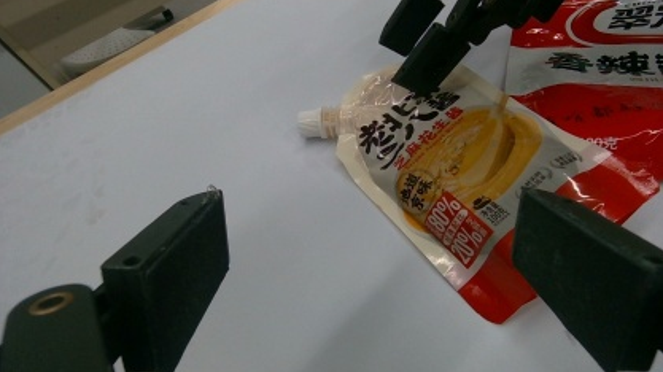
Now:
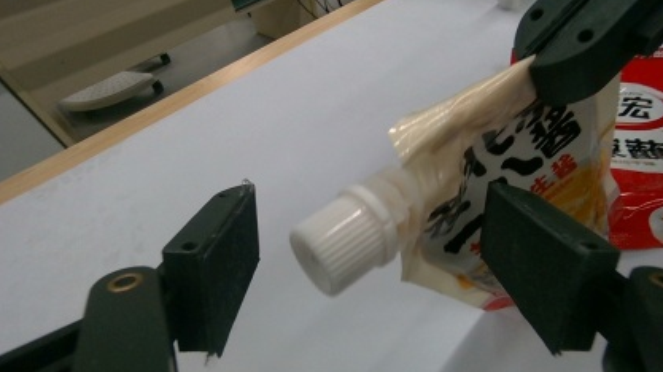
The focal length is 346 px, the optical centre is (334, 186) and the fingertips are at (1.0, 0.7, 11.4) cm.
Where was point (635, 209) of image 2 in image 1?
[659, 131]
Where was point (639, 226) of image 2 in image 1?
out of view
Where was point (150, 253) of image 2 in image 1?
[109, 196]
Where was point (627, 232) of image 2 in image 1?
[649, 159]
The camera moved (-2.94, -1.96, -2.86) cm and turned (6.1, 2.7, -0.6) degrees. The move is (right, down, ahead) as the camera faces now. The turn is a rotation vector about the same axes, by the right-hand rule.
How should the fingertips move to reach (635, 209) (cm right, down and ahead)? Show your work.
Same point in image 1: (659, 131)
Lens distortion: small
Without the rotation = (659, 131) rotated by (-6.1, -2.7, 0.6) degrees = (627, 173)
Disparity in y = 173 - 209 = -36 px
Pixels from centre = 173 - 186 = -13 px
Depth = (focal length · move down - pixels from centre · move ahead) / disparity = (346 · (-1.96) - (-13) · (-2.86)) / (-36) = (-678.16 - 37.18) / (-36) = -715.34 / (-36) = 19.9 cm
Right of the camera ≈ 17.5 cm
Down from the camera ≈ 1.3 cm
Offset = (right, down, depth) - fingertips = (17.5, 1.3, 19.9) - (1.0, 0.7, 11.4) = (16.5, 0.6, 8.5) cm
Between the fingers? no
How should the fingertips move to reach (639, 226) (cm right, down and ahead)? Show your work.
Same point in image 1: out of view, so can't triangulate
Estimated depth ≈ 19.4 cm
Right of the camera ≈ 17.3 cm
Down from the camera ≈ 2.3 cm
Offset = (right, down, depth) - fingertips = (17.3, 2.3, 19.4) - (1.0, 0.7, 11.4) = (16.3, 1.6, 8.0) cm
Between the fingers? no
